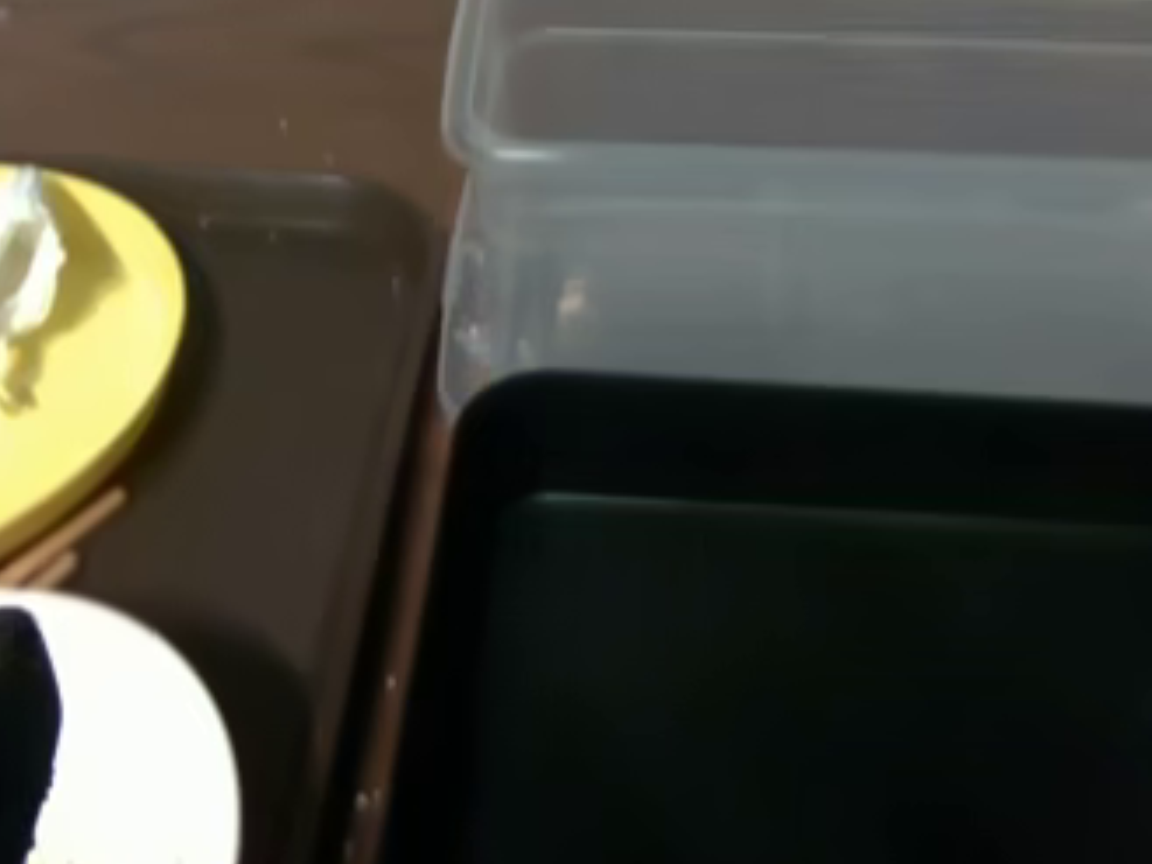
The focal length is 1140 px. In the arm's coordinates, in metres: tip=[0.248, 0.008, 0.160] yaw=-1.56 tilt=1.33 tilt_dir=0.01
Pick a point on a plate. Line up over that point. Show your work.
Plate: at (113, 330)
Where the gripper would land: below the picture
Error right in the picture ~ -0.151 m
Error up in the picture ~ 0.221 m
Picture right, in the arm's axes = (cos(yaw), sin(yaw)) = (cos(-1.56), sin(-1.56)) = (0.011, -1.000)
Picture up, in the arm's axes = (-sin(yaw), cos(yaw)) = (1.000, 0.011)
Move = error right * picture right + error up * picture up = -0.151 * (0.011, -1.000) + 0.221 * (1.000, 0.011) = (0.219, 0.153) m
New position = tip + move = (0.248, 0.008) + (0.219, 0.153) = (0.467, 0.161) m
Length of the move = sqrt(0.219**2 + 0.153**2) = 0.267 m
Lined up before moving (within 0.02 m)? 0.267 >= 0.02, so no
